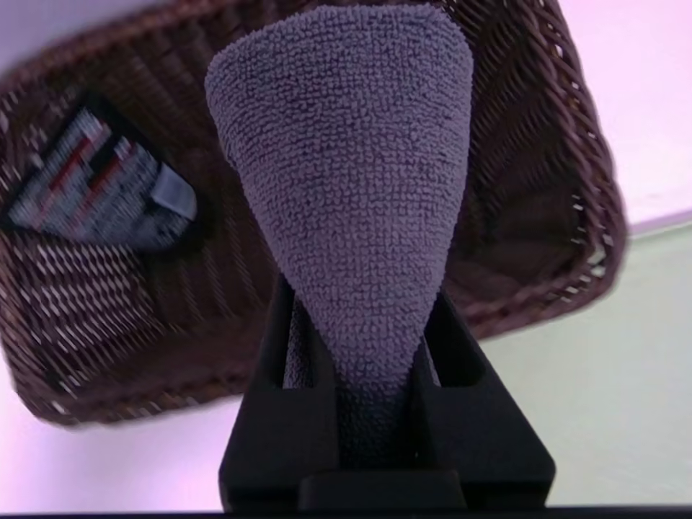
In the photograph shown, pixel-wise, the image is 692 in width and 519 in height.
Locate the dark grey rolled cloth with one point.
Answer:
(354, 181)

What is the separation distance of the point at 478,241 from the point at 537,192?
6.1 centimetres

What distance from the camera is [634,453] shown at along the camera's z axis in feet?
0.871

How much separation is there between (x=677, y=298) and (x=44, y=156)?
0.335 m

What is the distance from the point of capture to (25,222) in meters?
0.200

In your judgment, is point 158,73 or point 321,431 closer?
point 321,431

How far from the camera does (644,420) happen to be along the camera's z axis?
0.877ft

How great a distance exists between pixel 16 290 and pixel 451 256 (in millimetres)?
245

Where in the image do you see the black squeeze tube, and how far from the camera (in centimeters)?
(94, 183), 21.4 centimeters

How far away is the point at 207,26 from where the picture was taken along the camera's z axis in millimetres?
236

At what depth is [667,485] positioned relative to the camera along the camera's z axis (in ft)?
0.856

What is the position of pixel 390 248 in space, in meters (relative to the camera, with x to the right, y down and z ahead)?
(0.008, -0.002, 0.086)

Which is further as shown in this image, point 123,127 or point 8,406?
point 8,406

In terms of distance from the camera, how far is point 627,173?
0.291 meters

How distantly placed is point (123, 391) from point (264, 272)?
118mm

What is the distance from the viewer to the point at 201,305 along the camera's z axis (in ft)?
1.007

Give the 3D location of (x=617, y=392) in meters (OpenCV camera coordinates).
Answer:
(0.154, 0.076, 0.271)

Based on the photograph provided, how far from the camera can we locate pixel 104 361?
0.258 m

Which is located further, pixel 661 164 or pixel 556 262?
pixel 661 164
